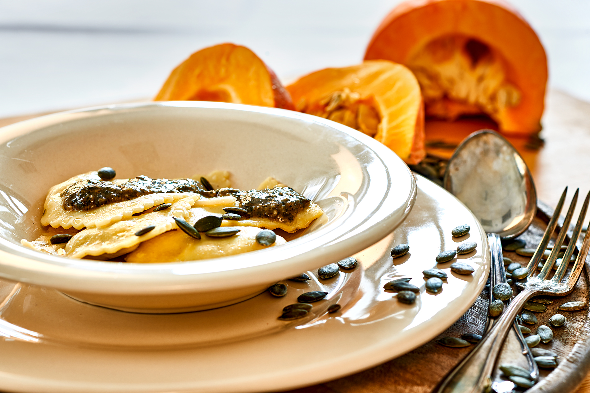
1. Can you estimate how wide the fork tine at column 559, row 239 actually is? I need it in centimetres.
0.4
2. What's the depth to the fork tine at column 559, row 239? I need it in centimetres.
40.3
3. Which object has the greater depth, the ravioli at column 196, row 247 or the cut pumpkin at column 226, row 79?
cut pumpkin
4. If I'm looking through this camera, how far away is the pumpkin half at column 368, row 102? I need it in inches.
21.7
